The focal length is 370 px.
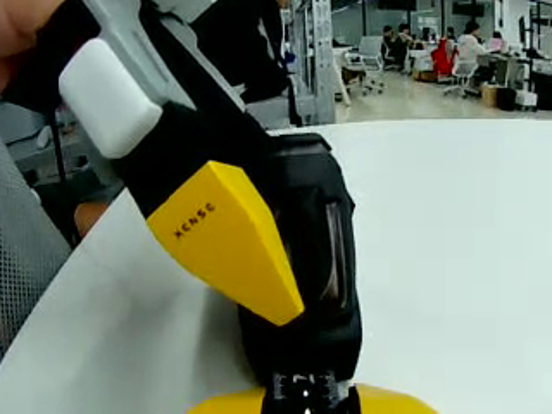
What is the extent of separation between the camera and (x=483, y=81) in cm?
376.9

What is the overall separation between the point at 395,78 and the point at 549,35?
2885 mm

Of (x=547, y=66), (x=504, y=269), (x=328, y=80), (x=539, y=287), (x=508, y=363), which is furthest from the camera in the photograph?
(x=547, y=66)

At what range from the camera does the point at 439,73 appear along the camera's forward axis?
462.9cm

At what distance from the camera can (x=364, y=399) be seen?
9.0 centimetres

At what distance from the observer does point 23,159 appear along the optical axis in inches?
38.34

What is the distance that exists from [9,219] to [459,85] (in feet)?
16.53

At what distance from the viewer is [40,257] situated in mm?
234

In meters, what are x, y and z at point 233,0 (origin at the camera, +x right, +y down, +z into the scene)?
(-0.130, -0.573, 0.899)

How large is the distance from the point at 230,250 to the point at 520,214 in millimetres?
236

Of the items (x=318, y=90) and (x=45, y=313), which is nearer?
(x=45, y=313)

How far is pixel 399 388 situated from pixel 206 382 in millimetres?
80

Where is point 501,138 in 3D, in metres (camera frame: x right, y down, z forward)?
(0.288, -0.091, 0.401)

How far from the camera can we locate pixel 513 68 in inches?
132.55

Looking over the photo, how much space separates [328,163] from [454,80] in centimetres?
521.3

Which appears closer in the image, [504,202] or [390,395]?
[390,395]

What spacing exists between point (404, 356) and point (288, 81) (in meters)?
0.97

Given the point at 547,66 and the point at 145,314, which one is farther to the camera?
the point at 547,66

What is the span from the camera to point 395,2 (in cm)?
501.0

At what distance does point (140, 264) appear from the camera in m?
0.23

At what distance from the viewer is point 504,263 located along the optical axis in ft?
0.60

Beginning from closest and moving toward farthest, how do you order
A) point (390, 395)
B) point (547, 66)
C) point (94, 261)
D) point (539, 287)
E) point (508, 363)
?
point (390, 395)
point (508, 363)
point (539, 287)
point (94, 261)
point (547, 66)

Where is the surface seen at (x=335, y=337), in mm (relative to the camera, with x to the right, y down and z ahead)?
(20, 45, 119)
